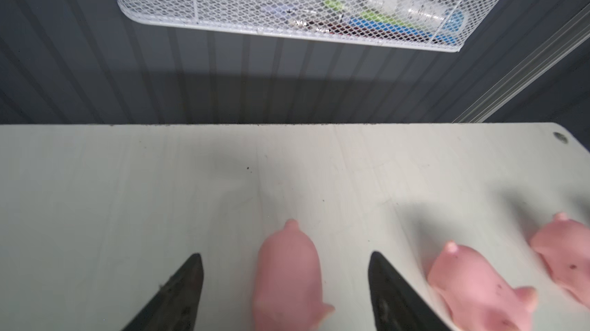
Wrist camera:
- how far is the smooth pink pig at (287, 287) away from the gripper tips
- approximately 8 millimeters
